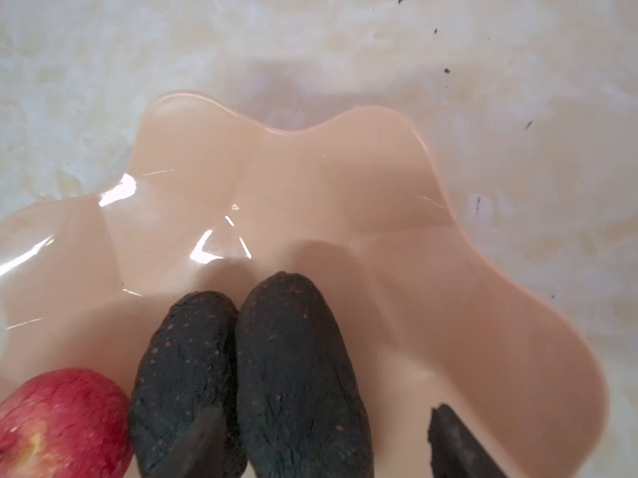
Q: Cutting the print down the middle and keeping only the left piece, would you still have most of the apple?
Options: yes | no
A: yes
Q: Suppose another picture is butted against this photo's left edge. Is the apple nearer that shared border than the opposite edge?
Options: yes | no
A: yes
